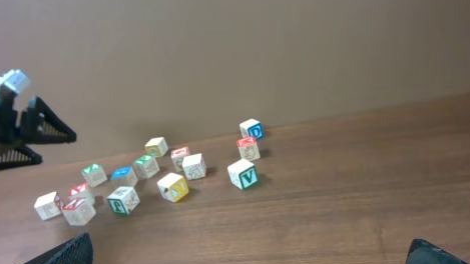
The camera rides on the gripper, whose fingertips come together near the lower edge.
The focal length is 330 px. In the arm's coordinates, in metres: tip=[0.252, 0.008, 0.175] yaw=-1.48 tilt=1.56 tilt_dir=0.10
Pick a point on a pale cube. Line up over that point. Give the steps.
Pale cube: at (124, 200)
Going straight down, the gripper lands: below the image
Gap right in the image ≈ -0.227 m
Gap up in the image ≈ 0.312 m
Image right, in the arm's axes = (cos(yaw), sin(yaw)) = (cos(-1.48), sin(-1.48)) = (0.091, -0.996)
Image up, in the arm's axes = (-sin(yaw), cos(yaw)) = (0.996, 0.091)
Move = gap right × image right + gap up × image up = -0.227 × (0.091, -0.996) + 0.312 × (0.996, 0.091) = (0.290, 0.254) m
New position = tip + move = (0.252, 0.008) + (0.290, 0.254) = (0.542, 0.262) m
Length of the move = √(0.290² + 0.254²) = 0.386 m
Lined up already (within 0.02 m)? 0.386 ≥ 0.02, so no
